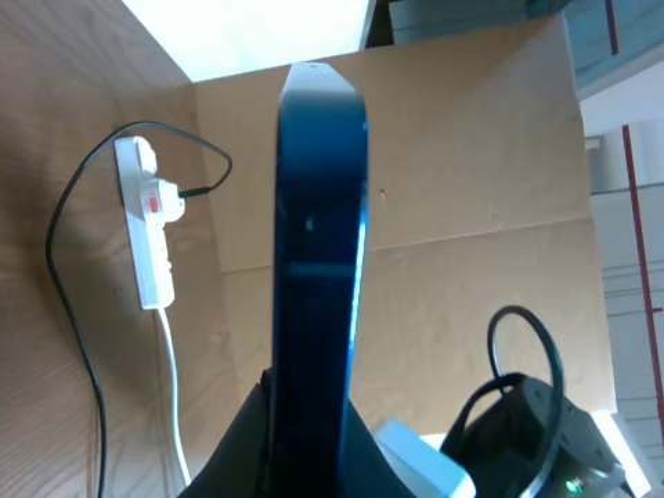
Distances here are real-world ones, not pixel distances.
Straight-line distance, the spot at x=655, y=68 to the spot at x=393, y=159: 1686 mm.
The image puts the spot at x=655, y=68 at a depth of 1945 mm.
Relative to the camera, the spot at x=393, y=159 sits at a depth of 925 mm.
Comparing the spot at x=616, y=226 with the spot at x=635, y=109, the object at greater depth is the spot at x=616, y=226.
